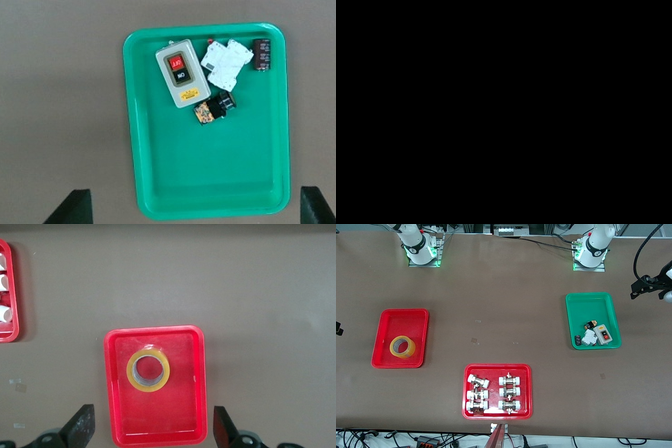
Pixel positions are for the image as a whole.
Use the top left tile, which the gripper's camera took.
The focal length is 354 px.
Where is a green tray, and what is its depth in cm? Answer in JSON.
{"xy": [143, 206], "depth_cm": 60.5}
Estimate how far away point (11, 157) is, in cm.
62.2
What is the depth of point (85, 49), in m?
0.595
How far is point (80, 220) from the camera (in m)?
0.137
